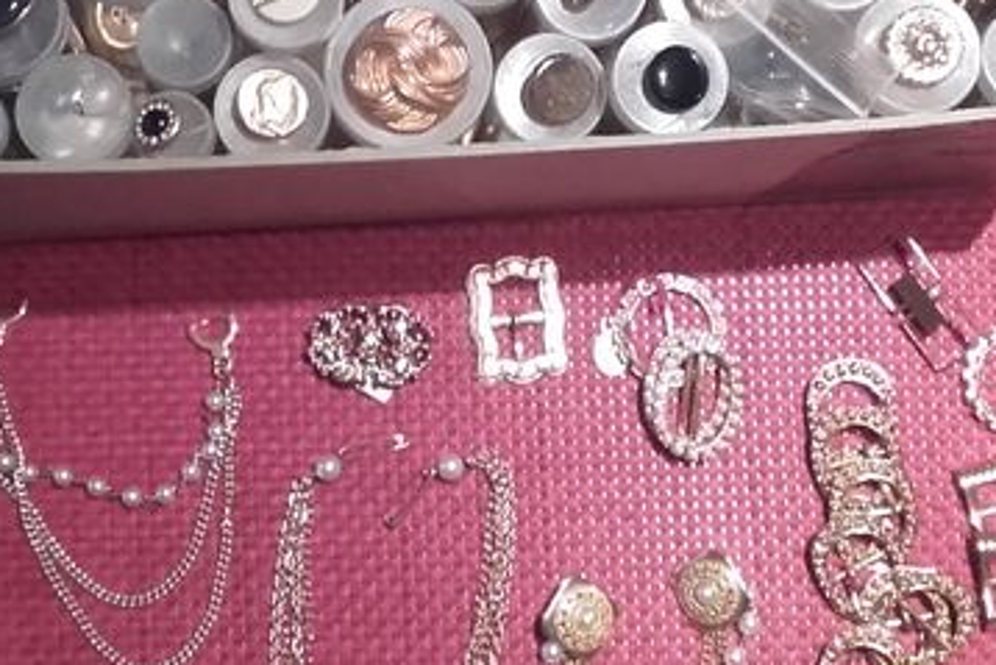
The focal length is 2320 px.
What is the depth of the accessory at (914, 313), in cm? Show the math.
Edges: (887, 255), (955, 369)
Physical span ≈ 3.7 cm
Span in pixels = sqrt((955 - 887)^2 + (369 - 255)^2) = 133 px
Depth = focal length * physical span / span in pixels = 2320 * 3.7 / 133 = 64.5 cm
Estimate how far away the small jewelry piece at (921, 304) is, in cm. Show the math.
Edges: (886, 255), (955, 368)
Physical span ≈ 3.7 cm
Span in pixels = sqrt((955 - 886)^2 + (368 - 255)^2) = 132 px
Depth = focal length * physical span / span in pixels = 2320 * 3.7 / 132 = 65.0 cm
